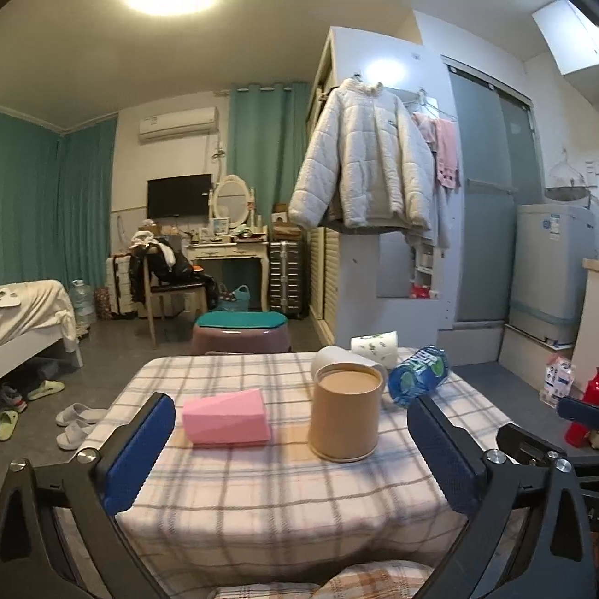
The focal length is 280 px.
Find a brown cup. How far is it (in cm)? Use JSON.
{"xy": [348, 391], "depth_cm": 27.0}
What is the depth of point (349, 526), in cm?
19.7
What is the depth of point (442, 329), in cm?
150.8
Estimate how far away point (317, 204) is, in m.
1.073
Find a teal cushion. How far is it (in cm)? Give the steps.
Pixel: (217, 319)
Edge pixels: (197, 319), (286, 320)
Span in pixels = √((286 - 197)² + (320 - 319)²) = 89 px
Real span ≈ 31.6 cm
Distance from the camera = focal length · real span / span in pixels = 280 · 31.6 / 89 = 99.4 cm
